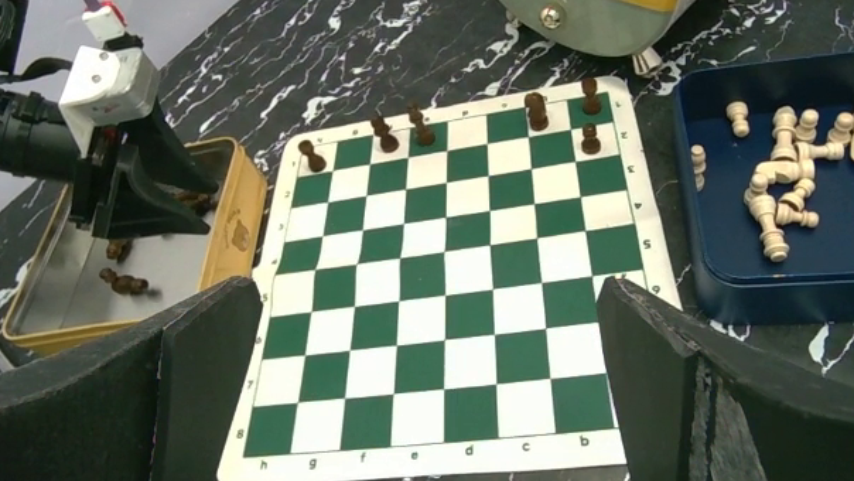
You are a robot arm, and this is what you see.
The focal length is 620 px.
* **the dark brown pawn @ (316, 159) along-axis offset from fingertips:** 33.1 centimetres
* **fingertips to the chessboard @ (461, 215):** 36.0 centimetres
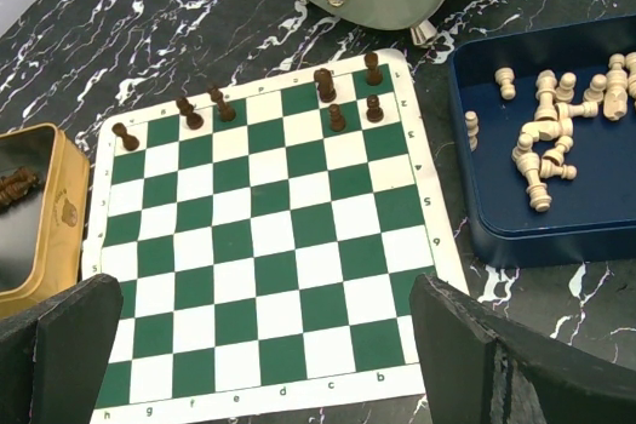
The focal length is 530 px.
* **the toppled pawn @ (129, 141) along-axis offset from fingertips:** 33.6 centimetres
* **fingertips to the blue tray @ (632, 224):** 30.2 centimetres
